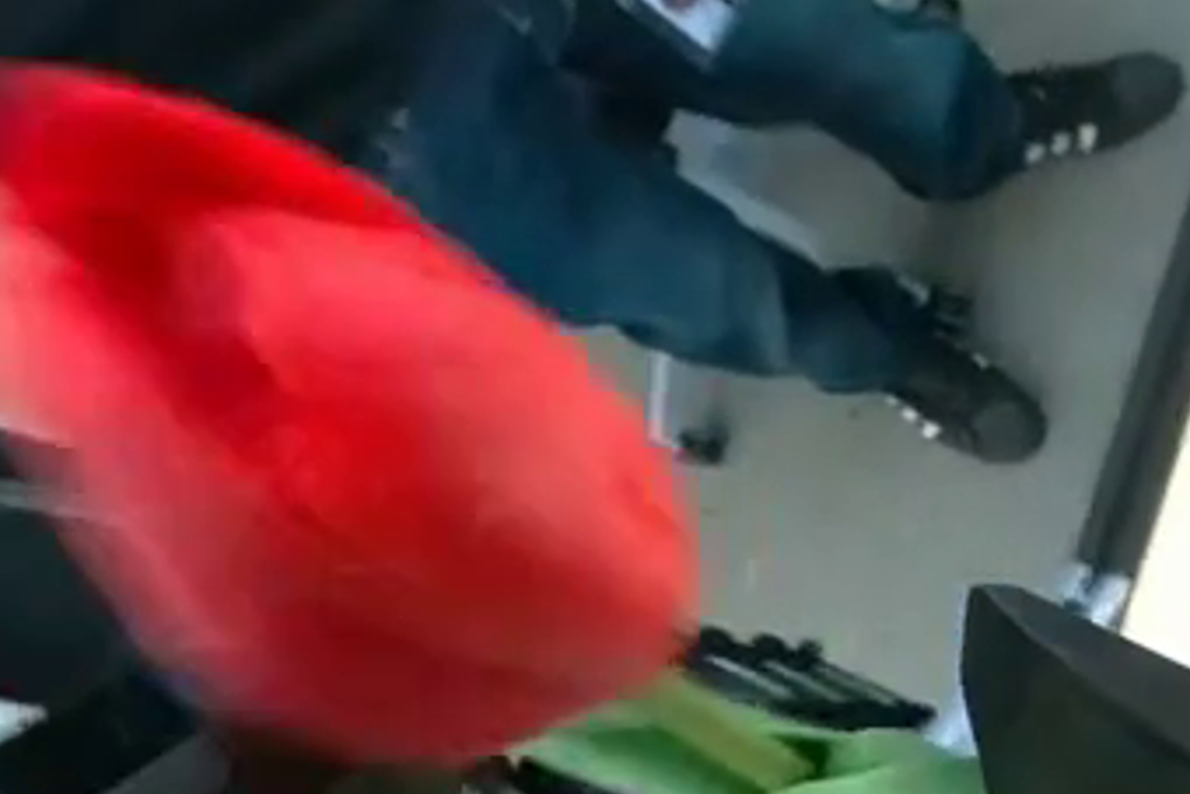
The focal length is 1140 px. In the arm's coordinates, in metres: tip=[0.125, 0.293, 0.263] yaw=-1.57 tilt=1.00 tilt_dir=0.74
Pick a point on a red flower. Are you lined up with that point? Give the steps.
Red flower: at (309, 463)
Spot straight below the gripper: (747, 651)
Offset right in the image ≈ 0.001 m
Offset up in the image ≈ 0.008 m
Image right, in the arm's axes = (cos(yaw), sin(yaw)) = (cos(-1.57), sin(-1.57)) = (0.001, -1.000)
Image up, in the arm's axes = (-sin(yaw), cos(yaw)) = (1.000, 0.001)
Move = offset right × image right + offset up × image up = 0.001 × (0.001, -1.000) + 0.008 × (1.000, 0.001) = (0.008, -0.001) m
New position = tip + move = (0.125, 0.293) + (0.008, -0.001) = (0.133, 0.292) m
Length of the move = √(0.008² + (-0.001)²) = 0.008 m
Lined up (within 0.02 m)? 0.008 < 0.02, so yes
